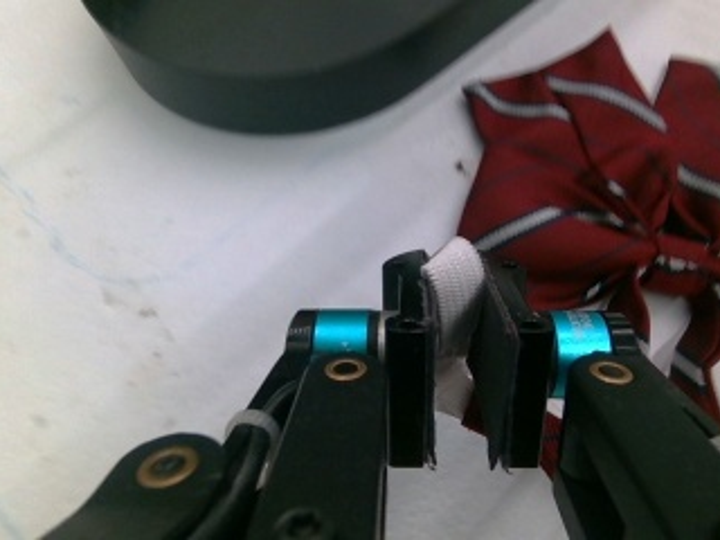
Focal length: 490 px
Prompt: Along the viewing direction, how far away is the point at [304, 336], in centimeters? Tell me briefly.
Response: Somewhere near 8.4 cm.

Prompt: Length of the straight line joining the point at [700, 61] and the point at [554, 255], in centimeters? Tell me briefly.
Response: I get 10.6 cm.

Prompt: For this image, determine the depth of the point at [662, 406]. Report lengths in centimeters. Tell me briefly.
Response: 5.9 cm or so.

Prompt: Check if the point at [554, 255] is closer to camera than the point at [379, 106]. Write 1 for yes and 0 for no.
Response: 1

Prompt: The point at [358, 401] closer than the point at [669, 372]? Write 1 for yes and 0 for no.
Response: 1

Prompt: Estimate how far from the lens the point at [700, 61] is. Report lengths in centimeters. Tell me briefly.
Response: About 17.2 cm from the camera.

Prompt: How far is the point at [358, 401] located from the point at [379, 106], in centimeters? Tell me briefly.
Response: I'd say 14.1 cm.

